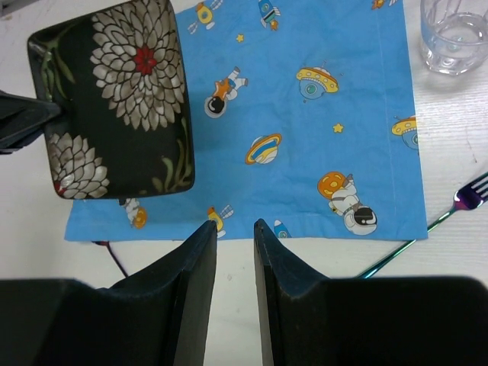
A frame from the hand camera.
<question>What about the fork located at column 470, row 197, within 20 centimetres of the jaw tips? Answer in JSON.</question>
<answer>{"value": false}</answer>
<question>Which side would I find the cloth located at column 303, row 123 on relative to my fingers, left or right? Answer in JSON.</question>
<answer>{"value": "right"}</answer>
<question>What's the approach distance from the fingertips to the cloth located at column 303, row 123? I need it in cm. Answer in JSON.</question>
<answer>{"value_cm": 22.3}</answer>
